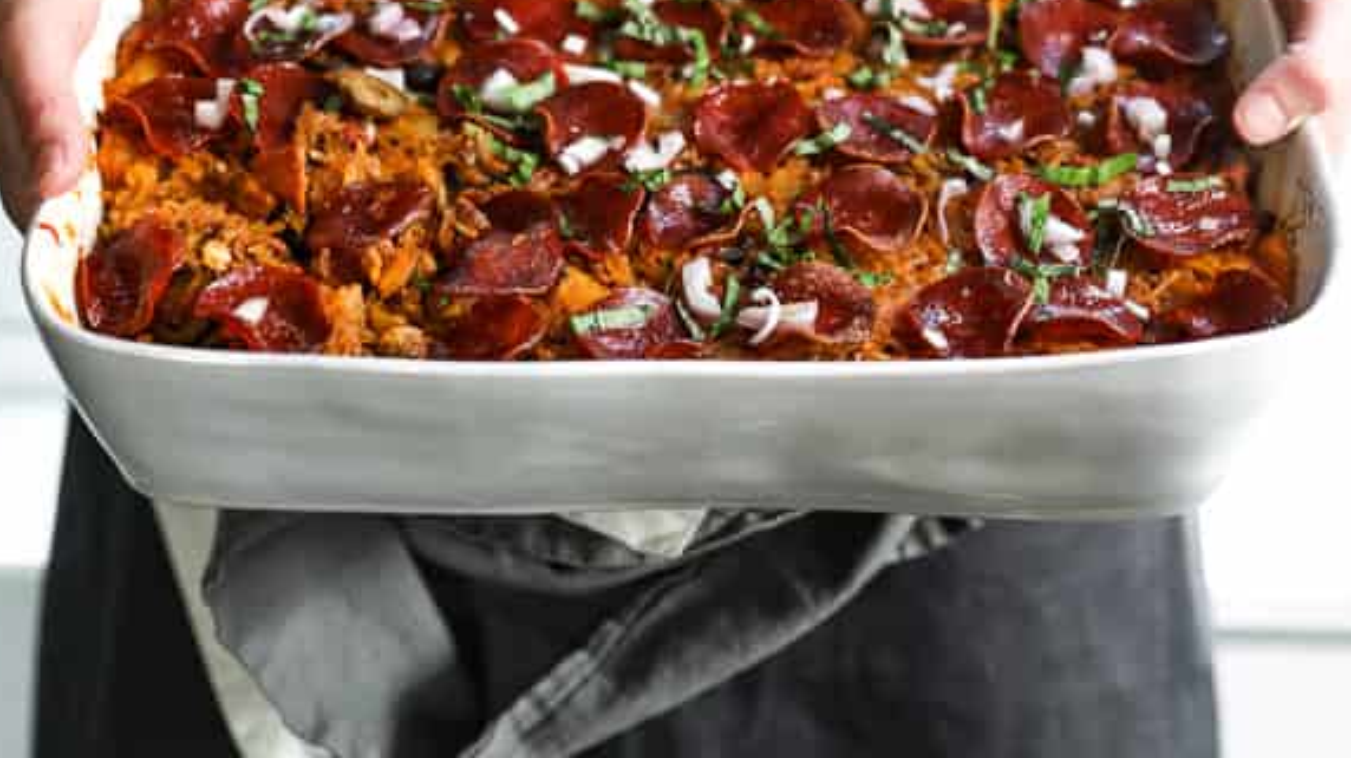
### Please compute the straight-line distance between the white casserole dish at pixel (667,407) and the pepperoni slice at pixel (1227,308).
About 17.3 centimeters

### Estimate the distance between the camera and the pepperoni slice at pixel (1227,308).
About 95.6 centimeters

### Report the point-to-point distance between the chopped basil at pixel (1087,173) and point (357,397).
About 24.5 centimeters

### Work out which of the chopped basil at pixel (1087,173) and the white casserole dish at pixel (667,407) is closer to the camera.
The white casserole dish

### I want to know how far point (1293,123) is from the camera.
About 96.6 centimeters

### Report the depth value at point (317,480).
About 90.2 centimeters

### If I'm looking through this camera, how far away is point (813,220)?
About 99.0 centimeters

